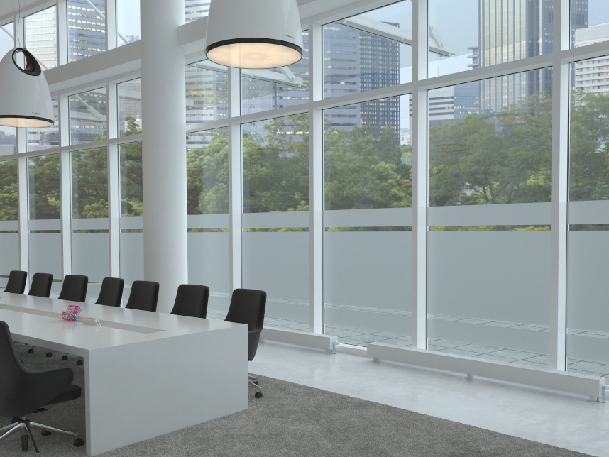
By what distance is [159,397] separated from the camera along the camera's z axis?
460 cm

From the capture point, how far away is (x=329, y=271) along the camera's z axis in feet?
27.0

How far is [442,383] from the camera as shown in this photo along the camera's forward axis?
20.5 feet

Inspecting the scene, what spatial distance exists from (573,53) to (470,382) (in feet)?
10.8

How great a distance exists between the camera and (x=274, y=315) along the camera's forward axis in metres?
8.92

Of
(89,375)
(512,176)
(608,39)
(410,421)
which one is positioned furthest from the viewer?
(512,176)

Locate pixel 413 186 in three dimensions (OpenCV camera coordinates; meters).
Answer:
(1.23, -0.47, 7.16)

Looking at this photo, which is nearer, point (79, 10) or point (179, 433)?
point (179, 433)

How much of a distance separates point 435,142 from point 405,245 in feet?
4.03

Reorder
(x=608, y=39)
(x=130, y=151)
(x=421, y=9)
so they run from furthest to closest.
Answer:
(x=130, y=151), (x=421, y=9), (x=608, y=39)

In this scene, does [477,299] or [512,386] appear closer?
[512,386]

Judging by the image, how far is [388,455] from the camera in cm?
419

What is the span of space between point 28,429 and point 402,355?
409cm

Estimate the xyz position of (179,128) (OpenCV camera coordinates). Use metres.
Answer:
(-1.87, -1.49, 9.46)

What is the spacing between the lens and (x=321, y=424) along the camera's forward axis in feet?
16.0

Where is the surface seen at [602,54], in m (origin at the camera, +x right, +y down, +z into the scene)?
(2.71, -1.58, 5.86)

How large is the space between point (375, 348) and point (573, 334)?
2.17 m

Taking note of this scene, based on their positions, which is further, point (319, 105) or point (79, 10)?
point (79, 10)

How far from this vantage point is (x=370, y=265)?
7776mm

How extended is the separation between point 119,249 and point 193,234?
6.80ft

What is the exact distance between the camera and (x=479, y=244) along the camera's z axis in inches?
266

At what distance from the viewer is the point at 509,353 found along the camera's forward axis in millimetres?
6517

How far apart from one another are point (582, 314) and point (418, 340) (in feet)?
5.94
